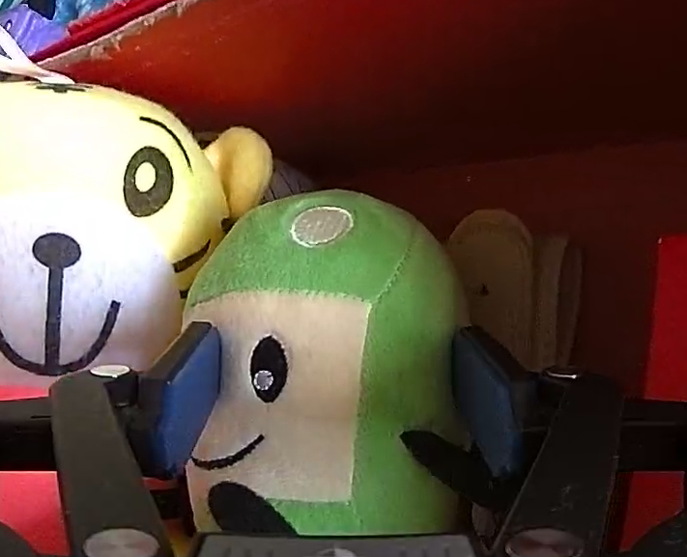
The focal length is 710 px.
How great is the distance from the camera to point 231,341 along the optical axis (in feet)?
0.457

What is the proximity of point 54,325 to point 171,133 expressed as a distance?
0.227 ft

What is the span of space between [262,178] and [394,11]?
0.083 meters

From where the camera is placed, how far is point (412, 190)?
10.33 inches

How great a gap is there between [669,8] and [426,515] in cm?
11.8

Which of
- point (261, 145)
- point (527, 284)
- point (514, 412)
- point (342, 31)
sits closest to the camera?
point (514, 412)

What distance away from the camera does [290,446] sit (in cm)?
13.4

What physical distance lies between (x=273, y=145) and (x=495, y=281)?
0.323ft

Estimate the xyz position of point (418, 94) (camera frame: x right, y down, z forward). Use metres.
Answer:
(0.022, -0.052, 0.201)

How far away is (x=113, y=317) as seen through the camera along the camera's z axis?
0.621 feet

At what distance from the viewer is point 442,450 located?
0.131m

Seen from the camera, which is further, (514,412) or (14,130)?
(14,130)

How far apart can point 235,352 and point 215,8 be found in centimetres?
8.7

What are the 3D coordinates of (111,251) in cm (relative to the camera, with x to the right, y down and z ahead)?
(-6.2, -0.6, 18.7)

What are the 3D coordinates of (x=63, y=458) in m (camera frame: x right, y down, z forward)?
(-0.031, 0.021, 0.075)

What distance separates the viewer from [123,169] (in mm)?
192

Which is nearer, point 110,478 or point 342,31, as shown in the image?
point 110,478

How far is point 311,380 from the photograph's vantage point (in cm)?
13.3

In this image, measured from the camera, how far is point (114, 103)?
20.0 centimetres

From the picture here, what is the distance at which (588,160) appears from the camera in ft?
0.731

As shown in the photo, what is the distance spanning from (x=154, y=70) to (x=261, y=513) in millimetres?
135

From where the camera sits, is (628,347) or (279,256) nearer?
(279,256)

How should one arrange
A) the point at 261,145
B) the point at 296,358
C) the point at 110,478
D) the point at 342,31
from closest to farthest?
the point at 110,478 → the point at 296,358 → the point at 342,31 → the point at 261,145
